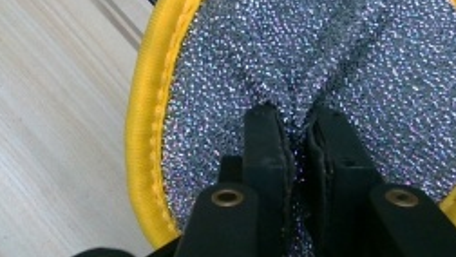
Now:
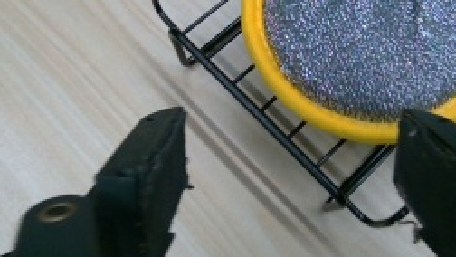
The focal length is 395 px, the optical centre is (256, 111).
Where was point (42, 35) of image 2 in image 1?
out of view
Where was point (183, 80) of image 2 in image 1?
out of view
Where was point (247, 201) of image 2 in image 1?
hidden
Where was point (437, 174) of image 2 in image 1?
on the gripper
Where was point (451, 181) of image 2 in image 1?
on the gripper
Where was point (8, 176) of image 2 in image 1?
out of view
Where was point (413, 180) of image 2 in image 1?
on the gripper
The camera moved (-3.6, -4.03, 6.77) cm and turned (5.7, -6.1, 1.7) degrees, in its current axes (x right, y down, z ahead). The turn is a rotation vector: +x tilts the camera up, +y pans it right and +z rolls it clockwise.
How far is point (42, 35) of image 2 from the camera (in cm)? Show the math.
Match in image 1: out of view, so can't triangulate
Depth by eye: about 22.4 cm
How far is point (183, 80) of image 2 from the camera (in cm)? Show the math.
Match in image 1: out of view, so can't triangulate
Depth by eye: about 21.8 cm
